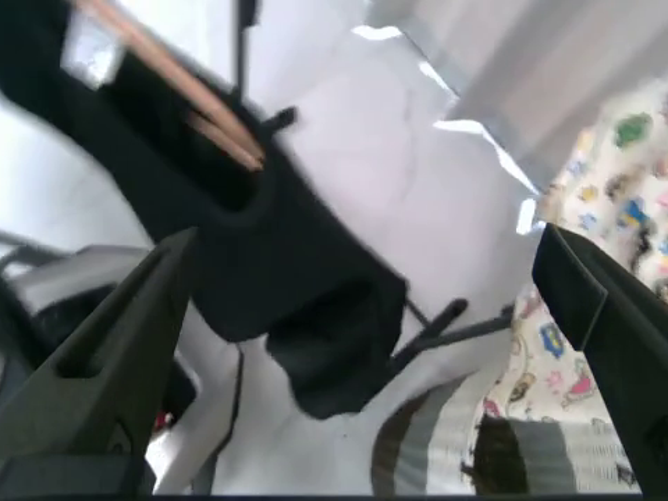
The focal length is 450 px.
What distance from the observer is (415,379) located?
1.212 m

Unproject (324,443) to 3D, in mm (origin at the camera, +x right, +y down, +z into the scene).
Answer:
(-22, 475, 1110)

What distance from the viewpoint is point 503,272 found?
1372mm

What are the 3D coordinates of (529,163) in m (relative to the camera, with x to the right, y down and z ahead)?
(0.629, -0.280, 1.449)

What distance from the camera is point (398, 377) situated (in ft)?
3.934

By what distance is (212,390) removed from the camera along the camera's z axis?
33.54 inches

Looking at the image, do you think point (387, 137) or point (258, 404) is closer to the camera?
point (258, 404)

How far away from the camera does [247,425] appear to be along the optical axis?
1.081 m

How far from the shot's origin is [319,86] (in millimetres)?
1437

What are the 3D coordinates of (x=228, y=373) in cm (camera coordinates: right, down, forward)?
(-20.2, 23.7, 87.0)

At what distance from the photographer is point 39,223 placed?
43.94 inches

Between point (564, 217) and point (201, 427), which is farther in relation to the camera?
point (201, 427)

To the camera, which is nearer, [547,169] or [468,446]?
[468,446]

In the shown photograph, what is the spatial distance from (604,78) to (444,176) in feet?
1.636

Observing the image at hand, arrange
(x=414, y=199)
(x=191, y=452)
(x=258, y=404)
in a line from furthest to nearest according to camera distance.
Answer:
1. (x=414, y=199)
2. (x=258, y=404)
3. (x=191, y=452)

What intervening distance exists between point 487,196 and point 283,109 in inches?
27.59

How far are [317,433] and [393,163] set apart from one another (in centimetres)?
81.3

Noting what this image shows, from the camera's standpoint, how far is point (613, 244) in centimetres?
53.2

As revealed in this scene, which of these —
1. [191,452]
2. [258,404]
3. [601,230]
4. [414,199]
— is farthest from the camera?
[414,199]

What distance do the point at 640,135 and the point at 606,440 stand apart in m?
0.569

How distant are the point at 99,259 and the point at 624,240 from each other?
2.887 ft

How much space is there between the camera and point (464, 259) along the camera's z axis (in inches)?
53.53

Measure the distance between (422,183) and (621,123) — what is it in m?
0.859
